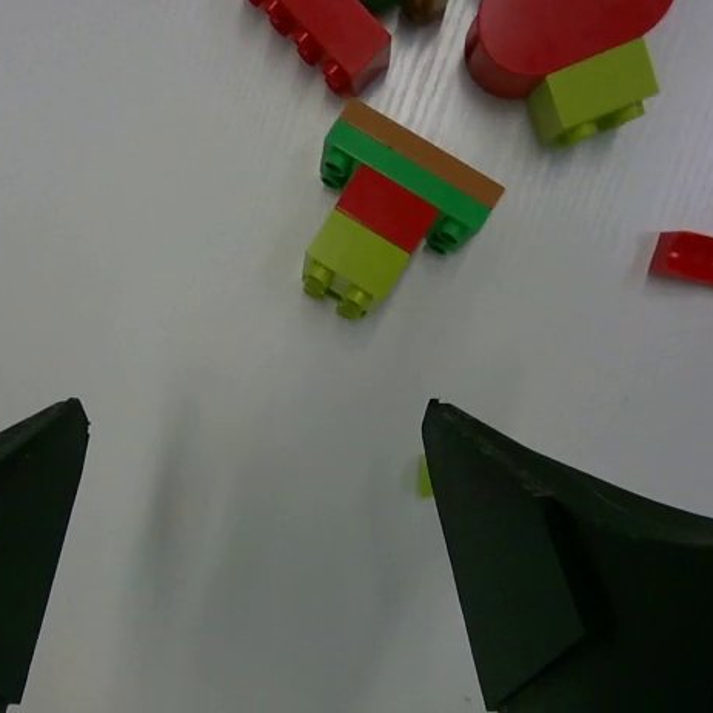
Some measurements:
Cropping steadily from the left border, which object starts losing pixels first: the yellow-green brick seen at (354, 265) or the green brick seen at (598, 93)? Answer: the yellow-green brick
Measuring each object's horizontal distance from the right edge of the image, which is closer, the yellow-green brick seen at (354, 265) or the green brick seen at (598, 93)? Answer: the green brick
With a gradient filter shading the upper part of the frame, which of the yellow-green brick seen at (354, 265) or the green brick seen at (598, 93) receives heavier shading? Answer: the green brick
